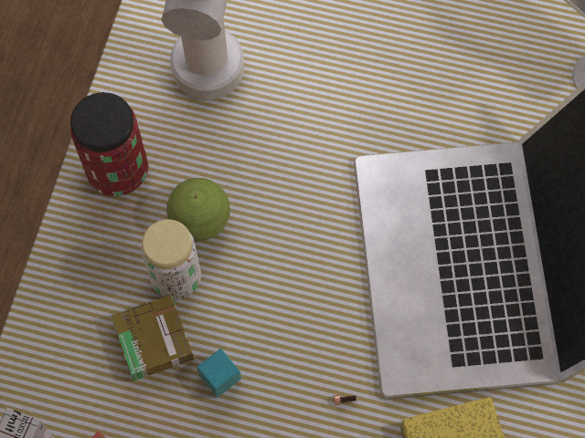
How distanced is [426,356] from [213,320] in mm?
266

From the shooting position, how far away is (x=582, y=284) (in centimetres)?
160.1

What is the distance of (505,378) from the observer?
164.2 centimetres

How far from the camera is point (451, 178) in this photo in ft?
5.714

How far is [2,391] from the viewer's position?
165.7cm

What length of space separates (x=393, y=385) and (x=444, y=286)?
0.466ft

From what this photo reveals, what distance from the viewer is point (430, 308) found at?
167.7 cm

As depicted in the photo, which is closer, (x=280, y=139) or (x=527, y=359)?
(x=527, y=359)

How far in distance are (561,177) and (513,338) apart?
0.671ft

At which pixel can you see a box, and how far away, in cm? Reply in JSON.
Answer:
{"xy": [152, 338], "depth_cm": 165.2}

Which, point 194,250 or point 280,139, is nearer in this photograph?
point 194,250

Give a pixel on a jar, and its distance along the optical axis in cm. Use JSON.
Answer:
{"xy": [171, 259], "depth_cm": 158.8}

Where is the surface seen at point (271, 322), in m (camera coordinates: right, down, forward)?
(-0.027, 0.128, 1.685)

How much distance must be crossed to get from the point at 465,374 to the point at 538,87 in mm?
414

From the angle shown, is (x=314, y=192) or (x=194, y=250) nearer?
(x=194, y=250)

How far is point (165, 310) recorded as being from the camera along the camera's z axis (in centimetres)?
166.5

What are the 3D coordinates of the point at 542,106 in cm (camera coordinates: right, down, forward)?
(32.9, -14.9, 179.3)

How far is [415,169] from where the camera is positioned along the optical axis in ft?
5.736

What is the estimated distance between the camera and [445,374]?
164.5cm
